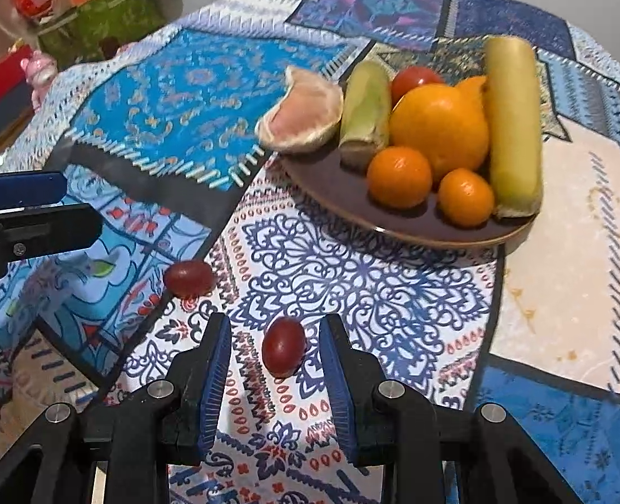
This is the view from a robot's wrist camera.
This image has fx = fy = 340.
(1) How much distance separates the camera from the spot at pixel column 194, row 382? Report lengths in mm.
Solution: Roughly 80 mm.
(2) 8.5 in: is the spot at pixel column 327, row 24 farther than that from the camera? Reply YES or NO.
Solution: YES.
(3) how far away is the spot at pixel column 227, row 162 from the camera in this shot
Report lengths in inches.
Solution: Roughly 9.3 in.
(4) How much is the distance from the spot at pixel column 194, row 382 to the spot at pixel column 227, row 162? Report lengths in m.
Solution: Roughly 0.187 m.
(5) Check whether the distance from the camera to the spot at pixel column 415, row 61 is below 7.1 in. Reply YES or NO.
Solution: NO.
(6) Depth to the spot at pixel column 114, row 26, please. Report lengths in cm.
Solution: Roughly 100.7 cm.
